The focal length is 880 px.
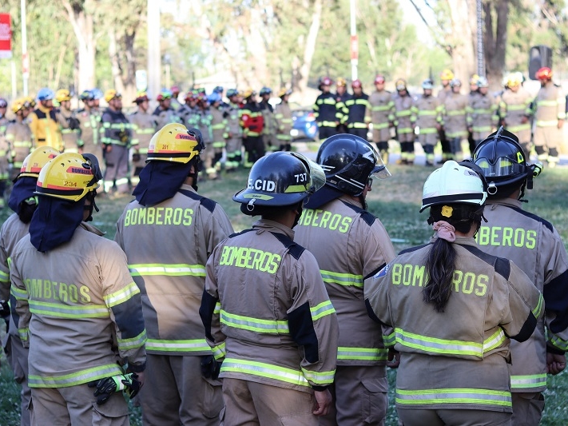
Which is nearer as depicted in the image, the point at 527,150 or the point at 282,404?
the point at 282,404

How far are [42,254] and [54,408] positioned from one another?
861 millimetres

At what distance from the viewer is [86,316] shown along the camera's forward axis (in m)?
4.84

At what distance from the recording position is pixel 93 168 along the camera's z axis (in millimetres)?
5085

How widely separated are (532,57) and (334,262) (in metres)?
23.7

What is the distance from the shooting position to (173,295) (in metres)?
5.74

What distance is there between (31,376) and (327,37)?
7435cm

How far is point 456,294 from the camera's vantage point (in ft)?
13.4

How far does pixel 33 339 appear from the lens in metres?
4.97

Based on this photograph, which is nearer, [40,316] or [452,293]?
[452,293]

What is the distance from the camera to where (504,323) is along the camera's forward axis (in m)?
4.11

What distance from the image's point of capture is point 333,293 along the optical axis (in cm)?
526

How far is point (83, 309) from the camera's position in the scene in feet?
15.8

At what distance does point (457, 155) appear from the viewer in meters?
22.3

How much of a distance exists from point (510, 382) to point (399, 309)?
628 millimetres

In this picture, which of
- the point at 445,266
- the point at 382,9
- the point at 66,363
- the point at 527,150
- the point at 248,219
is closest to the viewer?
the point at 445,266

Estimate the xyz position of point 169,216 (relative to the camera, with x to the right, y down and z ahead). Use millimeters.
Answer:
(-735, 26, 5688)

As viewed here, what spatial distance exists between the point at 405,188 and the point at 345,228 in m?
13.7

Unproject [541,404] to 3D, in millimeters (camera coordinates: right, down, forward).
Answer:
(1488, 1109, 5105)

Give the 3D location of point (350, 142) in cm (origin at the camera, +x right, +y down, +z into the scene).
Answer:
(40, -43, 539)

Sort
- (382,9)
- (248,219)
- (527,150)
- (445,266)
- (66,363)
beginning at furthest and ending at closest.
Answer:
(382,9) → (527,150) → (248,219) → (66,363) → (445,266)

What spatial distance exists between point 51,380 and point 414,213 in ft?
38.0

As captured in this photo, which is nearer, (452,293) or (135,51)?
(452,293)
